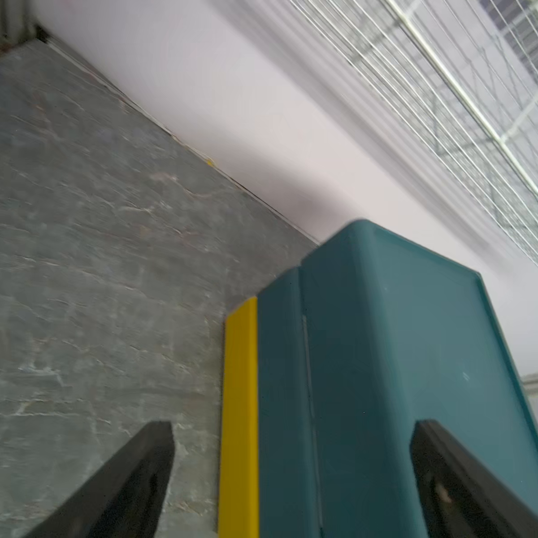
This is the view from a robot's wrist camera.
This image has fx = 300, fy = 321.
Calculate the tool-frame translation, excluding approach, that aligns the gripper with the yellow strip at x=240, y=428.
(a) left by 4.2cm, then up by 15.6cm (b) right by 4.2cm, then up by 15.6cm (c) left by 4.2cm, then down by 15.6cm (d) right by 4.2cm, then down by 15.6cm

c

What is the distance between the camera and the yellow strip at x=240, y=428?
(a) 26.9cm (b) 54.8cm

a

